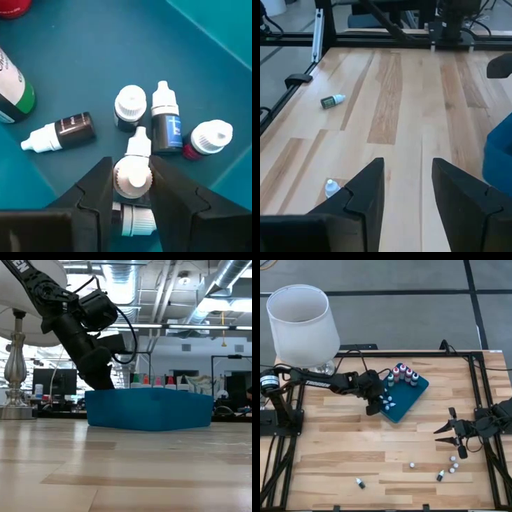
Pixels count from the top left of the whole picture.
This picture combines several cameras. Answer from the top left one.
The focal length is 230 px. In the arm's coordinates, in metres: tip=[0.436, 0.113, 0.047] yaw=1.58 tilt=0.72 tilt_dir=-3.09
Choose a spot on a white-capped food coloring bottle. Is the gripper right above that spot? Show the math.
White-capped food coloring bottle: pixel (132, 177)
Spot straight below the gripper: (133, 167)
Gap right in the image ≈ -0.001 m
Gap up in the image ≈ -0.007 m
Image right, in the arm's axes = (cos(yaw), sin(yaw)) = (cos(1.58), sin(1.58)) = (-0.009, 1.000)
Image up, in the arm's axes = (-sin(yaw), cos(yaw)) = (-1.000, -0.009)
Move = gap right * image right + gap up * image up = -0.001 * (-0.009, 1.000) + (-0.007) * (-1.000, -0.009) = (0.007, -0.001) m
Goal = tip + move = (0.436, 0.113) + (0.007, -0.001) = (0.443, 0.112) m
Distance to move = sqrt(0.007^2 + (-0.001)^2) = 0.007 m
Lined up (within 0.02 m)? 0.007 < 0.02, so yes
